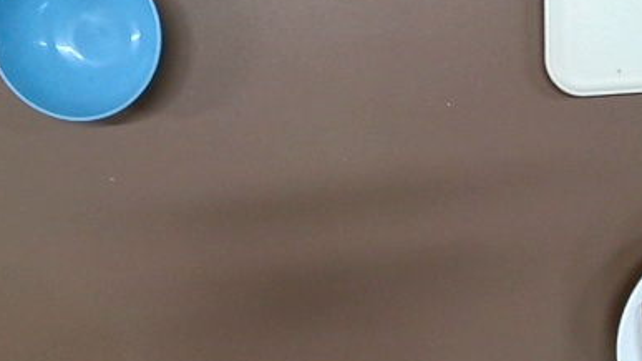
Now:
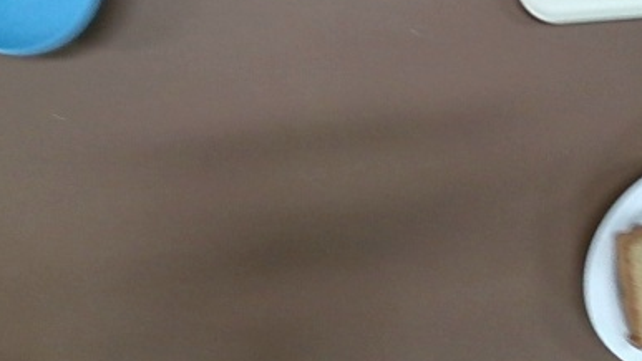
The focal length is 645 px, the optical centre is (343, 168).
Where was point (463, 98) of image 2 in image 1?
[494, 167]
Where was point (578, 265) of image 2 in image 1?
[610, 333]
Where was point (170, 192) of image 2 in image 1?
[212, 252]
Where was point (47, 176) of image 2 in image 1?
[98, 234]
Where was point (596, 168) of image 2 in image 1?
[625, 235]
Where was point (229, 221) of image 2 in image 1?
[268, 281]
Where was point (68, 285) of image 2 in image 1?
[111, 340]
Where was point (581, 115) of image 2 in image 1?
[609, 184]
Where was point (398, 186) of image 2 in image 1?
[432, 250]
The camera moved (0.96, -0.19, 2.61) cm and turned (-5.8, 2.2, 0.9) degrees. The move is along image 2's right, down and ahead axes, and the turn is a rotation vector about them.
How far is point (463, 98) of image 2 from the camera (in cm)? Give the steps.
Match in image 1: (494, 167)
Lens distortion: small
Without the rotation = (494, 167) rotated by (5.8, -2.2, -0.9) degrees = (468, 100)
Disparity in x = 468 − 463 = 5 px, too small to triangulate
Depth by eye ≈ 53.8 cm
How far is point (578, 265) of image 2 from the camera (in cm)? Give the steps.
Match in image 1: (610, 333)
Lens distortion: small
Without the rotation = (610, 333) rotated by (5.8, -2.2, -0.9) degrees = (578, 259)
Disparity in y = 259 − 265 = -6 px, too small to triangulate
Depth by eye ≈ 58.4 cm
